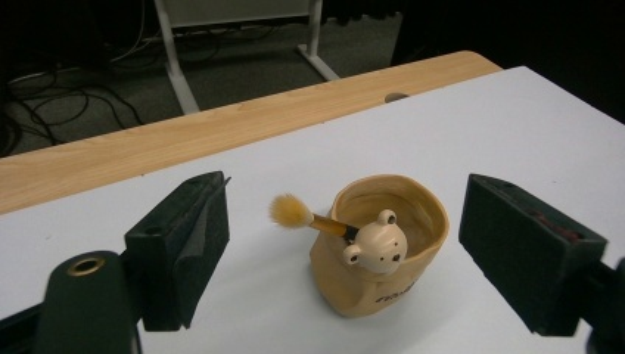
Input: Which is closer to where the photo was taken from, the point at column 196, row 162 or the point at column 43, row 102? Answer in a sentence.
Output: The nearer one is the point at column 196, row 162.
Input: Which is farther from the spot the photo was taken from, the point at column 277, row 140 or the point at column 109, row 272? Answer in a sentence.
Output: The point at column 277, row 140 is the more distant one.
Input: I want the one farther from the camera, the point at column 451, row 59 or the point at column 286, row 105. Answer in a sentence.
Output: The farther one is the point at column 451, row 59.
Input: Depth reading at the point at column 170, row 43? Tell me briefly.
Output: Estimated at 140.2 centimeters.
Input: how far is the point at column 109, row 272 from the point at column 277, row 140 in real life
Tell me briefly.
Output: Looks like 30.0 centimeters.
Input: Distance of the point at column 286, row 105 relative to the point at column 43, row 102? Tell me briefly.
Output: Estimated: 147.2 centimeters.
